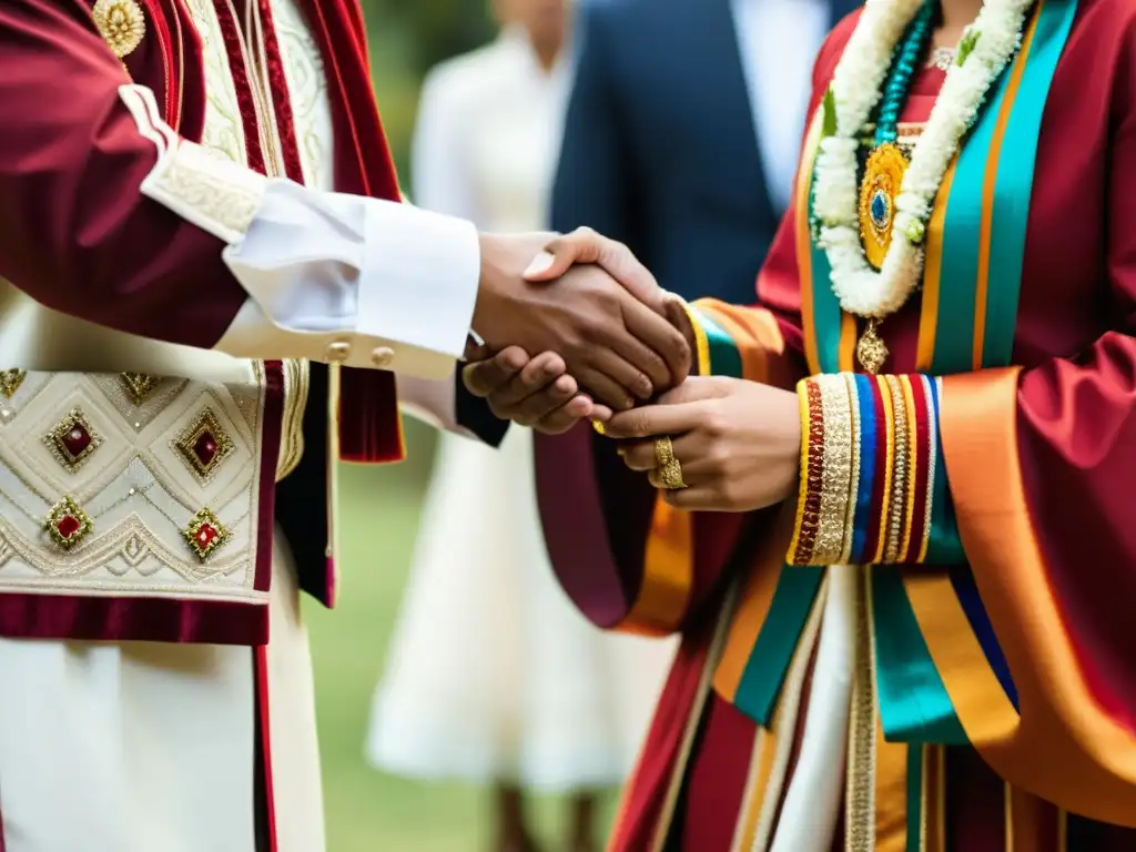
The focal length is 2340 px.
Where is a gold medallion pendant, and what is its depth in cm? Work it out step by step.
Pixel: (879, 235)
Edges: (869, 372), (885, 142)
Apparent size = √((885 - 869)² + (372 - 142)²) = 231 px
Physical size ≈ 14.5 cm
Depth = focal length × physical size / apparent size = 2340 × 14.5 / 231 = 146.9 cm
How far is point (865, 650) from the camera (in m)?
1.477
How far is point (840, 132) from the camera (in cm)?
151.3
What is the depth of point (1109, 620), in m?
1.378
